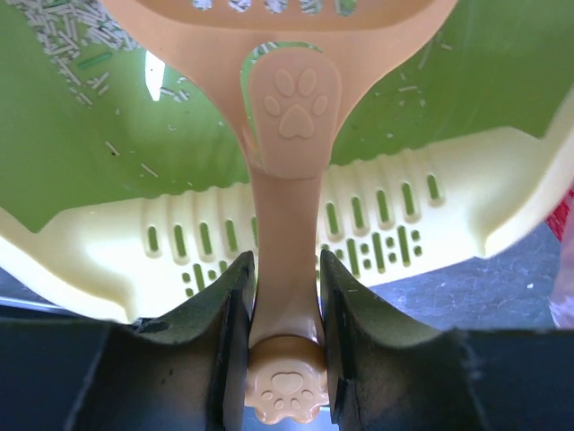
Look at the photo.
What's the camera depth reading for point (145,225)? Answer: Approx. 16.3 cm
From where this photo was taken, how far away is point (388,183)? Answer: Approx. 16.3 cm
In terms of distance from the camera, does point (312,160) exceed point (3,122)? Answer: Nope
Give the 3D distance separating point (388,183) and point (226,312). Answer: Approx. 10.5 cm
